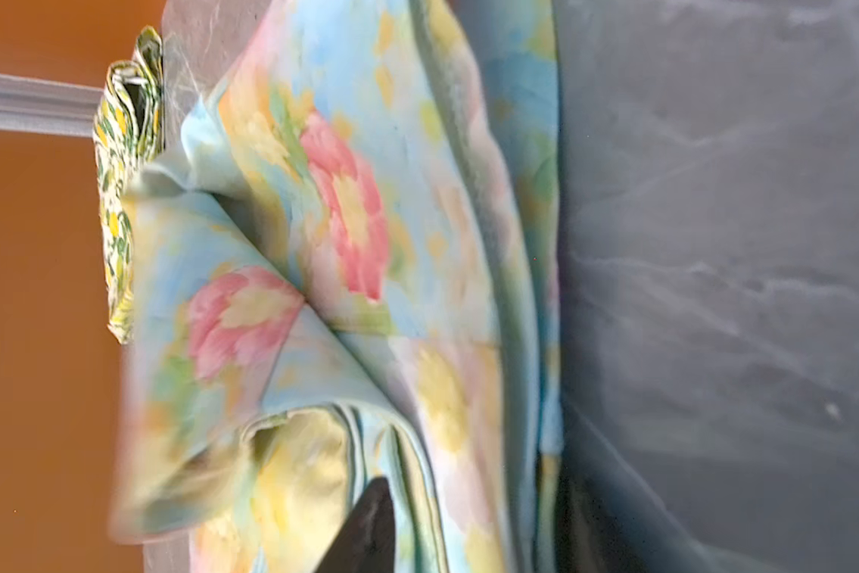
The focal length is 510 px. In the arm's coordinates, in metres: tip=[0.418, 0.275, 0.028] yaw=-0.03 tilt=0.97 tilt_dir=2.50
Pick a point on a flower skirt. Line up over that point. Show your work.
Flower skirt: pixel (400, 210)
Where the gripper would land: (484, 505)
Offset right in the image ~ -0.029 m
Offset up in the image ~ 0.052 m
Image right, in the arm's axes = (cos(yaw), sin(yaw)) = (cos(-0.03), sin(-0.03)) = (1.000, -0.030)
Image up, in the arm's axes = (-sin(yaw), cos(yaw)) = (0.030, 1.000)
Move = offset right * image right + offset up * image up = -0.029 * (1.000, -0.030) + 0.052 * (0.030, 1.000) = (-0.027, 0.053) m
Target = tip + move = (0.418, 0.275) + (-0.027, 0.053) = (0.391, 0.328) m
Length of the move = sqrt((-0.027)**2 + 0.053**2) = 0.059 m
Lined up before moving (within 0.02 m)? 0.059 >= 0.02, so no
